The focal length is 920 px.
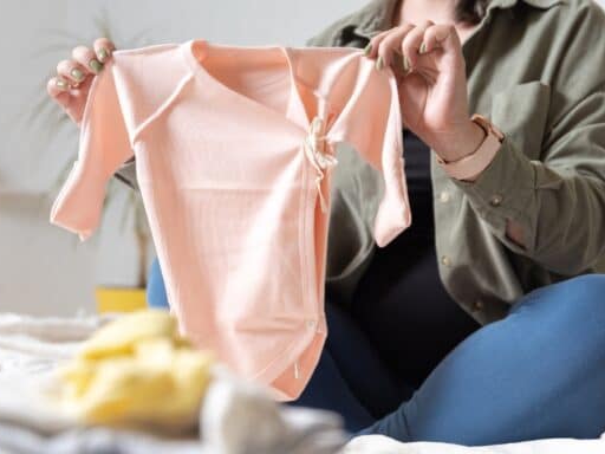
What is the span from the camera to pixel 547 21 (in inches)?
49.5

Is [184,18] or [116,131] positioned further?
[184,18]

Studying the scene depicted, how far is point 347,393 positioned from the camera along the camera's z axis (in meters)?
1.19

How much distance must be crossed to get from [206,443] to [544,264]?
2.73 ft

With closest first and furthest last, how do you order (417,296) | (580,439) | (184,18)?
(580,439)
(417,296)
(184,18)

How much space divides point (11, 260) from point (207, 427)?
3.04 m

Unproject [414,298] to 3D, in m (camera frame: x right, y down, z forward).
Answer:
(0.15, 0.09, 1.22)

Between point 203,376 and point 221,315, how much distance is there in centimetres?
65

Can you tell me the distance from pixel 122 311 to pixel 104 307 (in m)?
0.13

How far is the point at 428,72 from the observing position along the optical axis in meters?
1.03

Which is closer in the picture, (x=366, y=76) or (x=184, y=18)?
(x=366, y=76)

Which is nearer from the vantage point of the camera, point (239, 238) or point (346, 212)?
point (239, 238)

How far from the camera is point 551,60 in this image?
1.24 meters

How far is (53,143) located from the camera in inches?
140

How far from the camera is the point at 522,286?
121 cm

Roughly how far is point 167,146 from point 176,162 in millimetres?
22

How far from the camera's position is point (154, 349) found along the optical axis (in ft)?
1.45

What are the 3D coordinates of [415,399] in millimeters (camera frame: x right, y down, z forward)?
(129, 196, 1056)

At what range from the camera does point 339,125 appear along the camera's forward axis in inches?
41.1

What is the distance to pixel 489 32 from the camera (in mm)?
1304

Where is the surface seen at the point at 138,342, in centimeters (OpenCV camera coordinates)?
(-8, 6, 45)

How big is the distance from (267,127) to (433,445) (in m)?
0.42

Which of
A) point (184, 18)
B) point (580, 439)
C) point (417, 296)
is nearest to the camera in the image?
point (580, 439)
